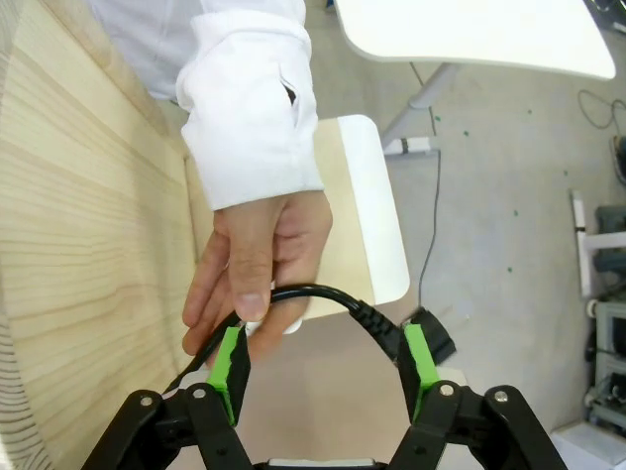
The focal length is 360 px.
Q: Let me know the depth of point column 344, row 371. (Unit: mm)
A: 396 mm or so.
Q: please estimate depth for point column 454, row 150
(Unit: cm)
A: About 142 cm from the camera.
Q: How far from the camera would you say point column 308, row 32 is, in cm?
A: 139 cm.
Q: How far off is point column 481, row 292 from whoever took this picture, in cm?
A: It's 137 cm away.
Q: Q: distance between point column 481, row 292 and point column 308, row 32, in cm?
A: Around 133 cm.
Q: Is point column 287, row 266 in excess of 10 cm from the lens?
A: Yes
